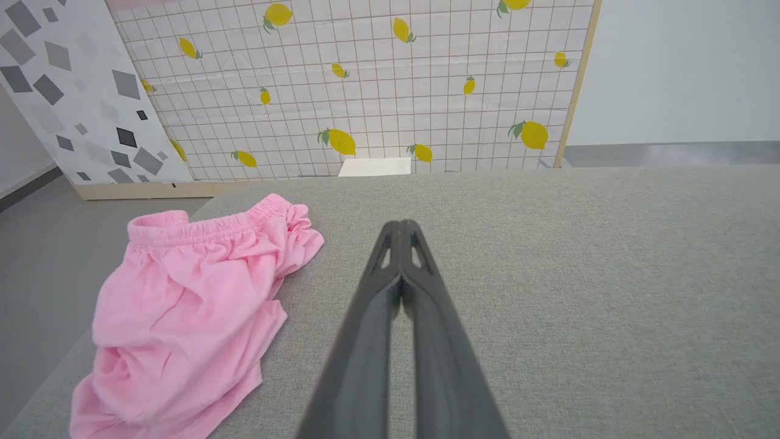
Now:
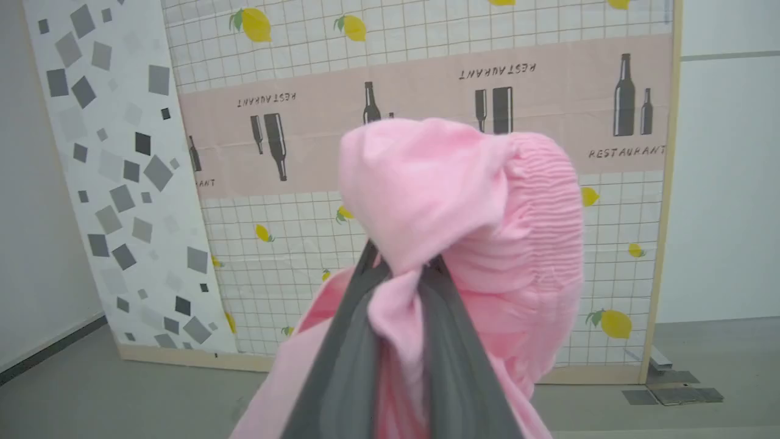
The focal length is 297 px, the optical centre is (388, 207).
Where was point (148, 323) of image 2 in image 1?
[97, 159]
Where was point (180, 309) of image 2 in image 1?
[125, 141]
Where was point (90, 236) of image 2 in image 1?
[3, 70]
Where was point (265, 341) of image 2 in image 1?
[217, 167]
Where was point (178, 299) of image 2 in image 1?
[119, 130]
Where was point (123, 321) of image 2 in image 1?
[71, 160]
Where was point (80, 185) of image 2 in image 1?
out of view
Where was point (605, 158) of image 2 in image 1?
out of view
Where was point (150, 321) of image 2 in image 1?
[99, 157]
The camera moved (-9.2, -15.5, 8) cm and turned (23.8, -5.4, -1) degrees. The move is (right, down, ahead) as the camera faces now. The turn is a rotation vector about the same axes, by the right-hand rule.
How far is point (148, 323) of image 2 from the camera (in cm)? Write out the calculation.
Same point in image 1: (97, 159)
Lens distortion: too large to triangulate
Estimated depth ≈ 104.6 cm
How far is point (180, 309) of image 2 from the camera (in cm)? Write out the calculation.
Same point in image 1: (125, 141)
Lens distortion: too large to triangulate
Estimated depth ≈ 100.0 cm
